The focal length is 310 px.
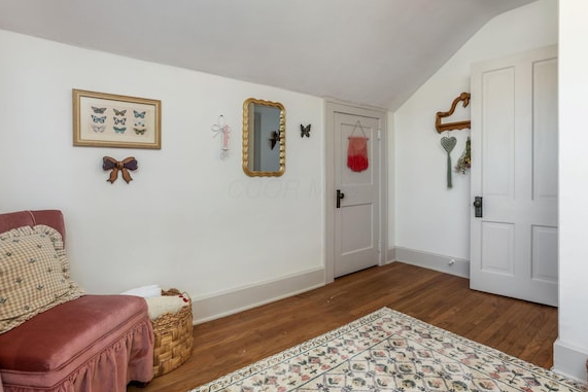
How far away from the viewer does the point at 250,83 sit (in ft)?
9.00

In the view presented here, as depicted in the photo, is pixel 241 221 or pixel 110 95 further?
pixel 241 221

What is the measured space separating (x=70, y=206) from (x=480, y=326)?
10.1 feet

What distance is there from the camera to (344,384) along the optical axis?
1757mm

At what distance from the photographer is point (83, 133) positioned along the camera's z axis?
1988mm

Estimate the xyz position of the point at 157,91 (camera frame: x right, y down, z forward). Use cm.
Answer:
(-101, -78, 225)

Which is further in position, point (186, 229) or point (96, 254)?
point (186, 229)

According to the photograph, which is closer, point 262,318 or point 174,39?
point 174,39

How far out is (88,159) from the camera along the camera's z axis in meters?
2.02

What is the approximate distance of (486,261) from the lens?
3.10 metres

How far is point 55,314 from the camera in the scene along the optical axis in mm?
1388

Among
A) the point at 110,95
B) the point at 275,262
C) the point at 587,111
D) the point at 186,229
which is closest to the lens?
the point at 587,111

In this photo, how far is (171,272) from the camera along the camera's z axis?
7.81 feet

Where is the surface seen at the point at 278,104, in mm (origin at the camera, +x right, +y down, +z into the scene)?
(-148, -881, 2919)

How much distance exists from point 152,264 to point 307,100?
6.93 feet

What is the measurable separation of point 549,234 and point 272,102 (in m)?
2.76

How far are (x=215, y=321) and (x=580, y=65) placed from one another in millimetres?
2967

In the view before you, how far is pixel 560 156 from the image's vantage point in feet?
5.87

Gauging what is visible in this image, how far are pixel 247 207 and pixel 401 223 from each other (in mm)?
2371

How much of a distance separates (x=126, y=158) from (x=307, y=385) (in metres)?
1.86

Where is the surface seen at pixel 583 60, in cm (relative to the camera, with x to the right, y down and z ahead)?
(161, -76, 169)

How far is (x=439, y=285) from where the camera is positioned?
3299 millimetres

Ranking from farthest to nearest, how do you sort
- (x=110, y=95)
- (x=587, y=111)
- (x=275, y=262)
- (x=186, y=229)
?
1. (x=275, y=262)
2. (x=186, y=229)
3. (x=110, y=95)
4. (x=587, y=111)
